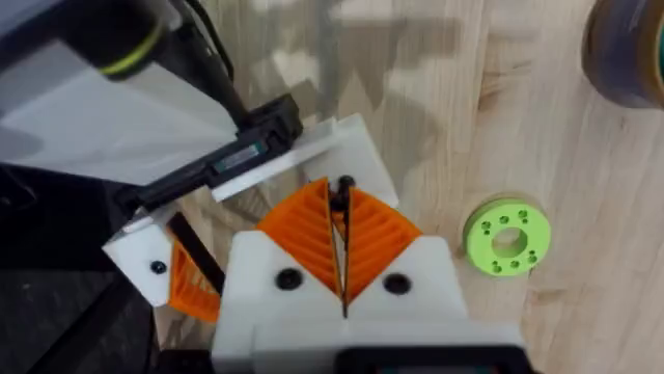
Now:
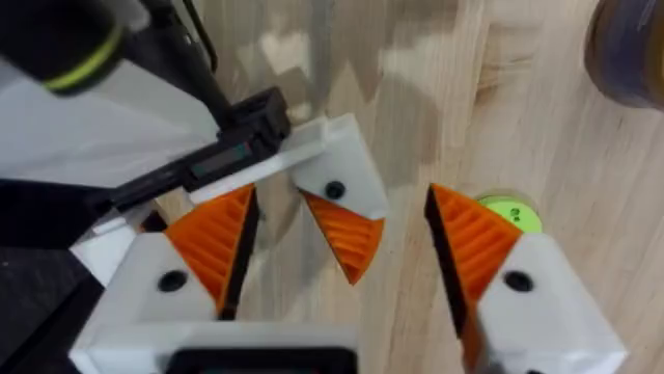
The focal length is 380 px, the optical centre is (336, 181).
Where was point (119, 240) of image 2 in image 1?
[149, 240]
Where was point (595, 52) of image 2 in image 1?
[591, 56]
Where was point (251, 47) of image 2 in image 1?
[263, 62]
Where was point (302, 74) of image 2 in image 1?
[312, 86]
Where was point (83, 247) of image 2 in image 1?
[115, 247]
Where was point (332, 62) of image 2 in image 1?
[340, 75]
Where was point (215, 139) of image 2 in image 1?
[234, 138]
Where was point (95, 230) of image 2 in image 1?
[126, 229]
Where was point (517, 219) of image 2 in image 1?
[525, 221]
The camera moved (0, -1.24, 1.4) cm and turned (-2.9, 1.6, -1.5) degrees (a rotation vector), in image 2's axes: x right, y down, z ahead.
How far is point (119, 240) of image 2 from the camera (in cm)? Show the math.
In image 1: (149, 240)
Lens distortion: small
With the camera's turn undone = (149, 240) rotated by (2.9, -1.6, 1.5) degrees = (136, 216)
Disparity in y = 216 - 240 = -24 px
Pixels from centre = 216 - 181 = 35 px
Depth = (focal length * move down - pixels from centre * move ahead) / disparity = (380 * (-1.24) - 35 * 1.4) / (-24) = (-471.2 - 49) / (-24) = -520.2 / (-24) = 21.7 cm
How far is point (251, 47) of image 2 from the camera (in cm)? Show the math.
In image 1: (263, 62)
Lens distortion: small
With the camera's turn undone = (263, 62) rotated by (2.9, -1.6, 1.5) degrees = (254, 38)
Disparity in y = 38 - 47 = -9 px, too small to triangulate
Estimated depth: about 34.0 cm
